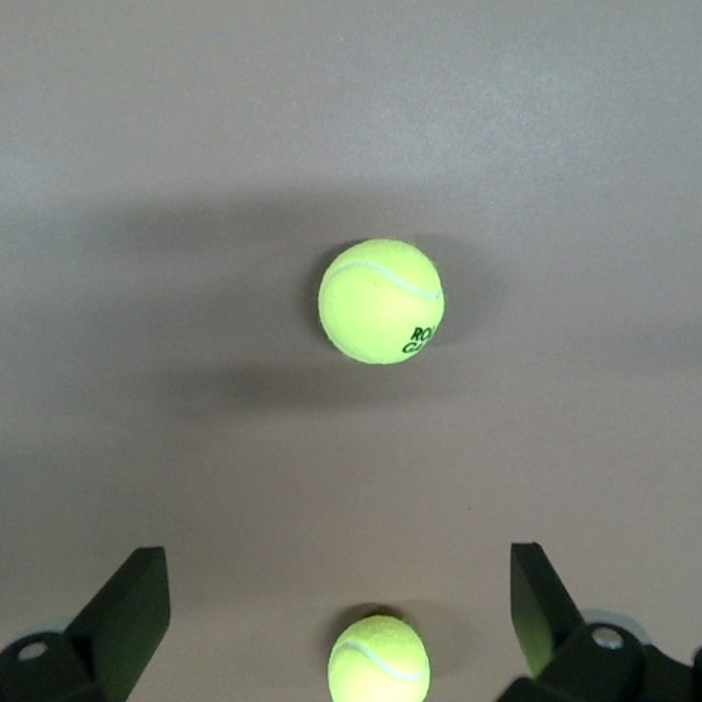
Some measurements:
**Question:** Before approaching the fuzzy yellow-green tennis ball at column 379, row 296, how far must I move horizontally and vertically to be lined up? (in inches)
**Answer:** right 0.5 inches; up 2.7 inches

